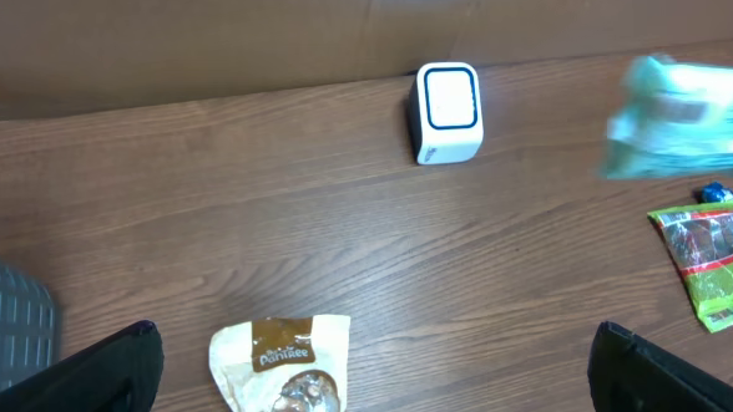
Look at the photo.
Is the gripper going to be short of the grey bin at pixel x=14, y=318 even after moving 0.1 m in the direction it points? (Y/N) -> Y
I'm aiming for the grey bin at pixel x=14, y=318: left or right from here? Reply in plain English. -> To bring the tool in line with the grey bin at pixel x=14, y=318, nudge it left.
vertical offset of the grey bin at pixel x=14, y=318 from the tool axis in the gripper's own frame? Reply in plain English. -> The up/down offset of the grey bin at pixel x=14, y=318 from the tool axis, in the gripper's frame, is 0.179 m down.
